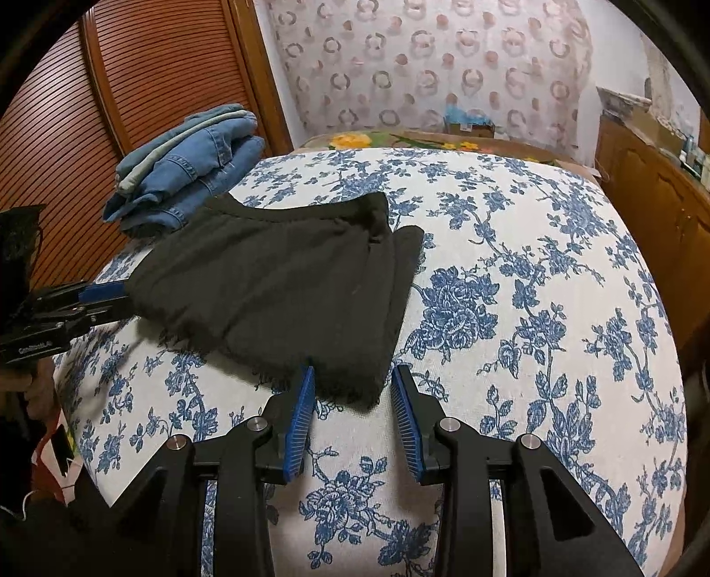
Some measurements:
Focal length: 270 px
Prompt: Is pixel [254, 458] farther from the camera than pixel [373, 76]?
Response: no

Prompt: How far back from the lens is the blue-floral bedspread seen at [533, 312]? (in inches) Leave out the unit. If something is missing from the image, reply "n/a".
Response: 5.5

Prompt: Work out whether pixel [488, 384] or pixel [529, 191] is the more distant one.
Response: pixel [529, 191]

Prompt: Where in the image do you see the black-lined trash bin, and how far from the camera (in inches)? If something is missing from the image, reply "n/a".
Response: n/a

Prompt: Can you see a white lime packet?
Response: no

